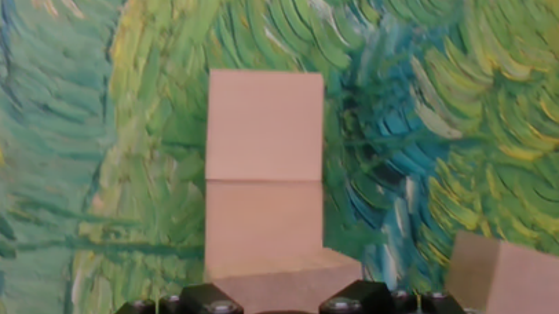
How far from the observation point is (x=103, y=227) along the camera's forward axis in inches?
14.50

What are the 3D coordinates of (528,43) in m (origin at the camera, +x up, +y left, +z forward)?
(0.075, -0.163, 0.403)

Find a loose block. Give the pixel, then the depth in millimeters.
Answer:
[523, 302], 336 millimeters

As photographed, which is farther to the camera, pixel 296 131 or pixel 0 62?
pixel 0 62

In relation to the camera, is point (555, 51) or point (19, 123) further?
point (555, 51)

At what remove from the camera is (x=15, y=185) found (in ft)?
1.190

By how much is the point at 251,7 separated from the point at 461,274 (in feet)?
0.674

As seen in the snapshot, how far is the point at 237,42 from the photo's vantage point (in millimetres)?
380

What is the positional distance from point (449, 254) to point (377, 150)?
0.259ft

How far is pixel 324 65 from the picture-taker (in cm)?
38.6

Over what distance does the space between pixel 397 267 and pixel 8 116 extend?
0.814 ft

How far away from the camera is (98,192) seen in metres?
0.368

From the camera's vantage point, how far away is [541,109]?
40.4 cm

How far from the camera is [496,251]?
0.340 metres

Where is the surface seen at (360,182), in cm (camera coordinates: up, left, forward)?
(-1.6, -5.0, 38.8)

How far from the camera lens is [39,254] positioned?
36.4cm

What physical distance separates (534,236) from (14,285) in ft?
1.040

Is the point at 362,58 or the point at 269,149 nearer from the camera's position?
the point at 269,149
